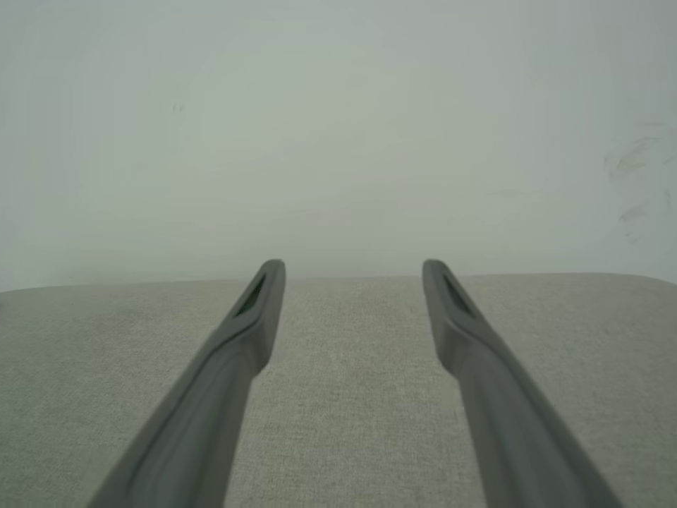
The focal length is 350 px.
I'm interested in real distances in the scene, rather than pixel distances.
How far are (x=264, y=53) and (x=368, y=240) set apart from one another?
0.353 m

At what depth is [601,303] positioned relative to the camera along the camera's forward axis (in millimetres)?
368

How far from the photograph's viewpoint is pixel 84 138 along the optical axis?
629mm

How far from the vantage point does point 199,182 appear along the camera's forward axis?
0.632 m

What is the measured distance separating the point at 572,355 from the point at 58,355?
51.1 centimetres

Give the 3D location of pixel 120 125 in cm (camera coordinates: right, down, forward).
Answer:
(-38.7, -22.8, 61.0)

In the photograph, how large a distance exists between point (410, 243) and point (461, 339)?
0.560m

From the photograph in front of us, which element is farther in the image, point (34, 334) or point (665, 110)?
point (665, 110)

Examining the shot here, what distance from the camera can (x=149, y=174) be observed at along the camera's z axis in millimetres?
640

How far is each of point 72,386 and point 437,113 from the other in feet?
1.888

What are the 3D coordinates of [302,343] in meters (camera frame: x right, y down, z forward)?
(-0.036, 0.089, 0.344)

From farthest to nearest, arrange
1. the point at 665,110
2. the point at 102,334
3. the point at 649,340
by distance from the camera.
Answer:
the point at 665,110
the point at 102,334
the point at 649,340

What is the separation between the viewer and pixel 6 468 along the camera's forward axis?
248mm

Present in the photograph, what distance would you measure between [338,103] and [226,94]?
18.8 centimetres

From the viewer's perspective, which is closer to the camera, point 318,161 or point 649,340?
point 649,340

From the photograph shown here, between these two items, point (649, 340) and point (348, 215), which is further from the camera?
point (348, 215)

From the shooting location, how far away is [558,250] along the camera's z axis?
0.599 metres

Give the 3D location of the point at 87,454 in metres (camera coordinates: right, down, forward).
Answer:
(-0.187, 0.149, 0.253)

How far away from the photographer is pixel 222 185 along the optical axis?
63.0 cm

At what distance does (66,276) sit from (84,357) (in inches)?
20.92

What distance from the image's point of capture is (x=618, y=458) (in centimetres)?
20.9

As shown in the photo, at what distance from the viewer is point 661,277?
595 mm

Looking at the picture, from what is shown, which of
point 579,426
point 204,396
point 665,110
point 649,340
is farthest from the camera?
point 665,110
